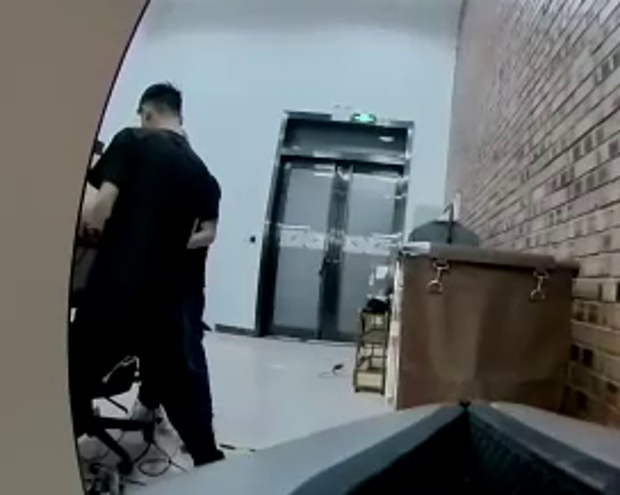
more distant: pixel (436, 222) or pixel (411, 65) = pixel (411, 65)
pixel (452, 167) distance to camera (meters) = 3.75
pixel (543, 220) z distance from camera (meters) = 1.01
